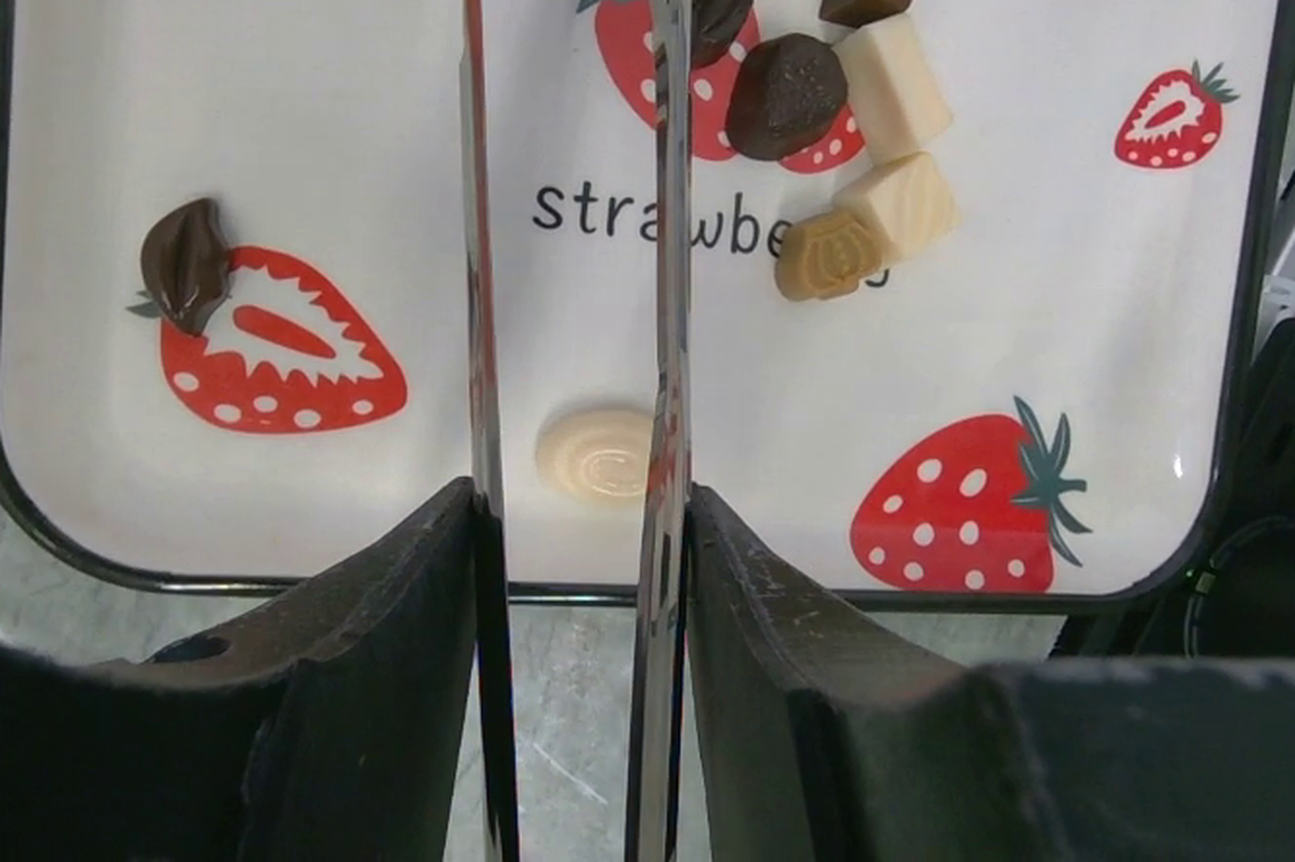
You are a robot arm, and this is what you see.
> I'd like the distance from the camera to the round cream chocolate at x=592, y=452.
22.8 centimetres
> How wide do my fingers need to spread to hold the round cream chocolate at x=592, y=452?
3.1 centimetres
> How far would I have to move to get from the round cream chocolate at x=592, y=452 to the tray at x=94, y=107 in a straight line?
14.6 centimetres
